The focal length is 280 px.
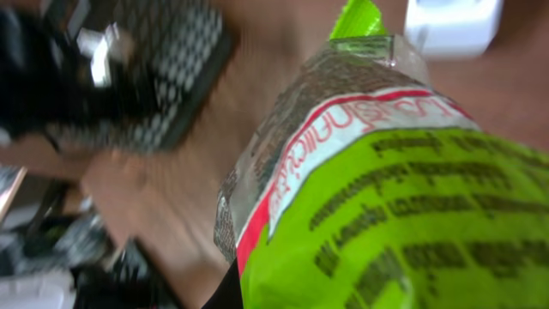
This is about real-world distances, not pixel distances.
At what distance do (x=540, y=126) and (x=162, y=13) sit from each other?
23.67 inches

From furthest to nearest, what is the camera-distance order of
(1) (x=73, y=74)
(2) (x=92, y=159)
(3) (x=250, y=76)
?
(2) (x=92, y=159), (3) (x=250, y=76), (1) (x=73, y=74)

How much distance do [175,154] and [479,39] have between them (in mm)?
573

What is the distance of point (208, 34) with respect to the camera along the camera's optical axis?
0.569m

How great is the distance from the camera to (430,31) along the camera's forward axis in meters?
0.331

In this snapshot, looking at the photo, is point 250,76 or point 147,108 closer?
point 147,108

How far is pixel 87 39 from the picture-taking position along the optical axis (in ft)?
1.214

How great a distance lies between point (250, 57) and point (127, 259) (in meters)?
0.498

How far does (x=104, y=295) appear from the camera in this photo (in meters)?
0.410

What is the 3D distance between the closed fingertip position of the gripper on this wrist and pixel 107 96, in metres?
0.350

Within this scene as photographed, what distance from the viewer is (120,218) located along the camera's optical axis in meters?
0.690

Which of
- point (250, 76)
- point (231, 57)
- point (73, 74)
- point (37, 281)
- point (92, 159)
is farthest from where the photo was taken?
point (92, 159)

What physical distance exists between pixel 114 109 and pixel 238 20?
0.395 m

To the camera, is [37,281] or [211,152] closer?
[37,281]

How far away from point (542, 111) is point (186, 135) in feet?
1.916

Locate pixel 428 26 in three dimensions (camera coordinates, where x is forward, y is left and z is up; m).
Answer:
(0.327, -0.186, 0.151)

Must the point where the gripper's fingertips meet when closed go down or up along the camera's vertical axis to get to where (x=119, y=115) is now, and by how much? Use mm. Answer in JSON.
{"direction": "up", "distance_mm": 85}

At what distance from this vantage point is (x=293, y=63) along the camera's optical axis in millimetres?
506

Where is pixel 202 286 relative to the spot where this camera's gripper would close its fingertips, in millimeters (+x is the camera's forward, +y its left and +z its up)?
(390, 121, -197)

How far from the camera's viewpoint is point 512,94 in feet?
1.017

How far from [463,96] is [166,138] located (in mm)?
545

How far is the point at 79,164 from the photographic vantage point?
876 millimetres

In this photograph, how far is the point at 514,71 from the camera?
315 millimetres

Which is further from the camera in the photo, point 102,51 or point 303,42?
point 303,42

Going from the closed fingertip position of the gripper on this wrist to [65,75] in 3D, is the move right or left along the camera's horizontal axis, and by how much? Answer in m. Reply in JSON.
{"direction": "left", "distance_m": 0.246}

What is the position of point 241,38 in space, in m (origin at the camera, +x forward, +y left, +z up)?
(0.613, 0.067, 0.254)

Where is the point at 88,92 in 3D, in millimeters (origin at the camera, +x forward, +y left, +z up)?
(341, 227, 76)
